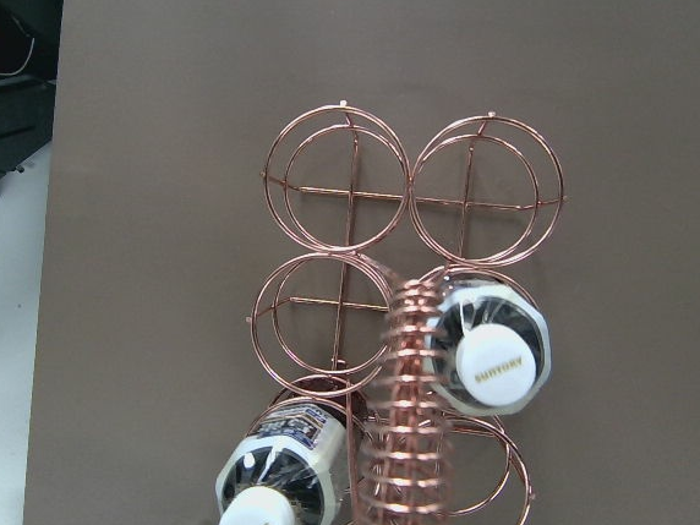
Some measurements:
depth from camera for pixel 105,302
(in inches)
18.4 in
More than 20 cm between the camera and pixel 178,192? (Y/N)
Y
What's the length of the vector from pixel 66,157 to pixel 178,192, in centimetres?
10.0 cm
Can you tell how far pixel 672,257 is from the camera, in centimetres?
43.0 cm
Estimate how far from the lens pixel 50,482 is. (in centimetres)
47.6 cm
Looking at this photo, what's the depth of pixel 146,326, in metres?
0.465 m
